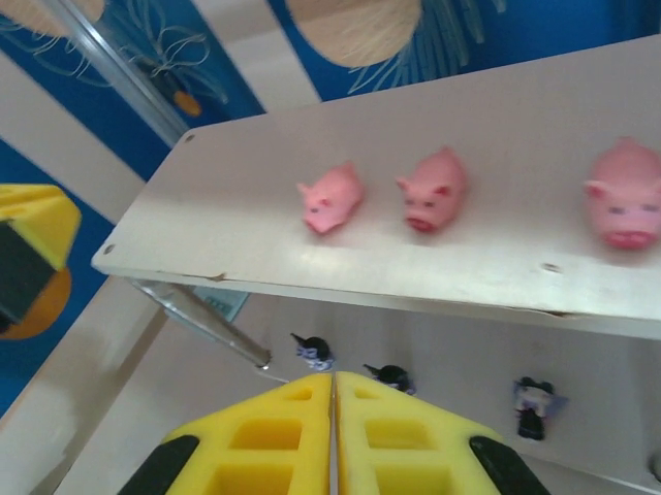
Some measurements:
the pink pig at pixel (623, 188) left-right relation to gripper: right
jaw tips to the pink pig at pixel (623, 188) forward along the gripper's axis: 9 centimeters
